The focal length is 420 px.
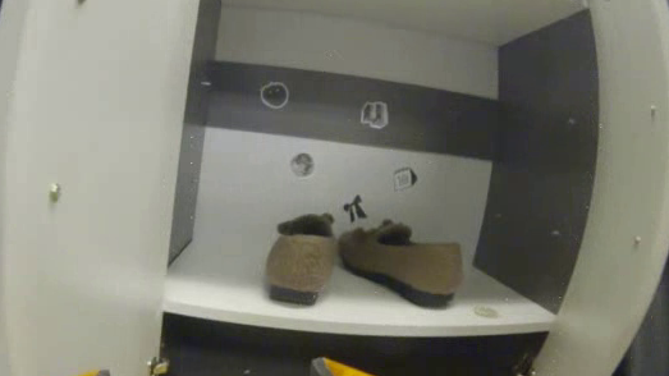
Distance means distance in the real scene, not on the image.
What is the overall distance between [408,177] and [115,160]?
547mm

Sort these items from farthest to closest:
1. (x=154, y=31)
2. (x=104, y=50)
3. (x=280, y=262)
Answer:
(x=280, y=262), (x=154, y=31), (x=104, y=50)

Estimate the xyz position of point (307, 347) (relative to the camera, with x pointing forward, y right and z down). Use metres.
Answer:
(0.629, -0.028, 0.296)

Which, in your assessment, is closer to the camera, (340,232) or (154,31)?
(154,31)

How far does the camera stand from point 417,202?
706mm

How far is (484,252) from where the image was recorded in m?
0.694

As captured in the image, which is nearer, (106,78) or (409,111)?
(106,78)

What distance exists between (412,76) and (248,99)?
0.287m

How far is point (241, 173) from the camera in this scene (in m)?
0.635

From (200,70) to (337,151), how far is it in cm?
26.7

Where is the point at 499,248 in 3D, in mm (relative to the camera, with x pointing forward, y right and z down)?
(650, 287, 115)

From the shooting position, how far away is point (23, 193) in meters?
0.124

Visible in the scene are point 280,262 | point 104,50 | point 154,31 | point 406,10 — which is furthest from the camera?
point 406,10

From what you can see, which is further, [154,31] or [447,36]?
[447,36]

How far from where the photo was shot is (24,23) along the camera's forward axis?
4.11 inches

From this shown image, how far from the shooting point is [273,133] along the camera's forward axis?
0.638 meters

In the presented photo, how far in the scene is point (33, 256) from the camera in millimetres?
135

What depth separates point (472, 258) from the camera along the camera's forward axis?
736 millimetres

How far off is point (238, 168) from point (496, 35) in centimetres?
51.9

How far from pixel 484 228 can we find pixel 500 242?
0.207ft

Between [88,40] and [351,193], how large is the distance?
21.63 inches

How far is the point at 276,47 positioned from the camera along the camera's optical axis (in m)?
0.626

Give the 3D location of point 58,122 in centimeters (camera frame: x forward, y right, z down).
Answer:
(14.2, -11.6, -3.2)
